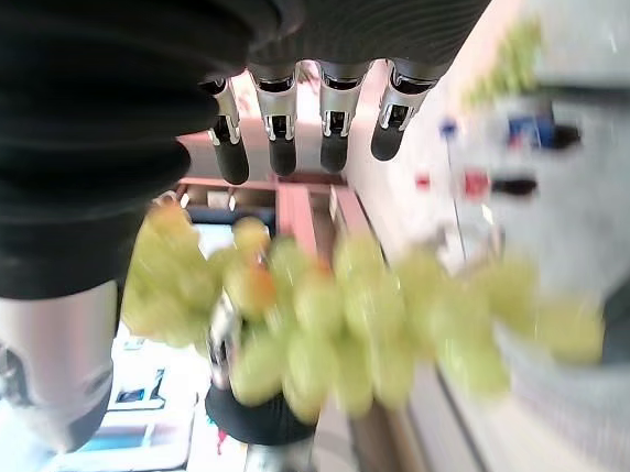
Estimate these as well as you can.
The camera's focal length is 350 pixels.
depth reading for the point at (239, 278) ... 15 cm.
the point at (357, 17) vs the point at (525, 339) farther ... The point at (525, 339).
the point at (240, 437) range from camera ... 19 cm.
camera range to the point at (304, 4) ... 7 cm.
lens-to-point at (486, 285) distance ... 12 cm.
